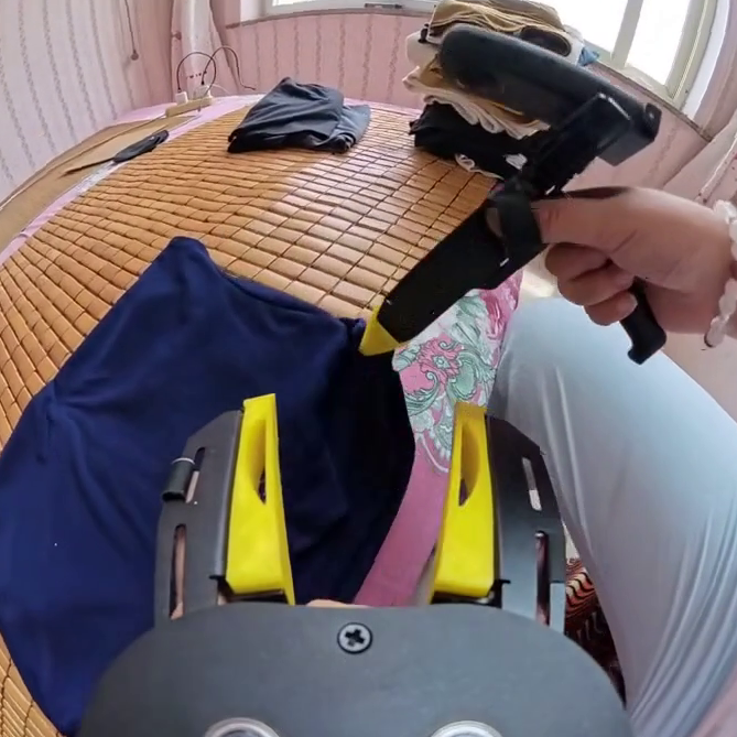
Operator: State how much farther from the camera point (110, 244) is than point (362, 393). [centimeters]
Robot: Just about 14.2 cm.
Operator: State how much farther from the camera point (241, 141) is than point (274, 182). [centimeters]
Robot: Just about 8.0 cm.
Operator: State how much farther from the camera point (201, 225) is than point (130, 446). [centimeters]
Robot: Just about 19.3 cm.
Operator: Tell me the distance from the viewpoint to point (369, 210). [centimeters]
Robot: It's about 45.1 cm away.
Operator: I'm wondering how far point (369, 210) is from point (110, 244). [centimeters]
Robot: Somewhere around 45.5 cm.
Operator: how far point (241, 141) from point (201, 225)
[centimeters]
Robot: ~33.7 cm
